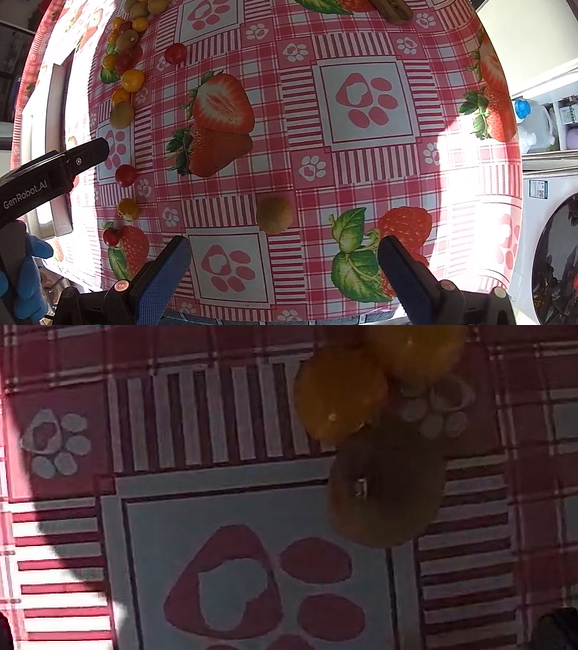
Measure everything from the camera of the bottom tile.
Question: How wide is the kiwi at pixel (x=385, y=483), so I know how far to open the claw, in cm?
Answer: Something like 2.6 centimeters.

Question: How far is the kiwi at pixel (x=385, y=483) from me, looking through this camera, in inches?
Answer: Roughly 5.1 inches from the viewpoint.

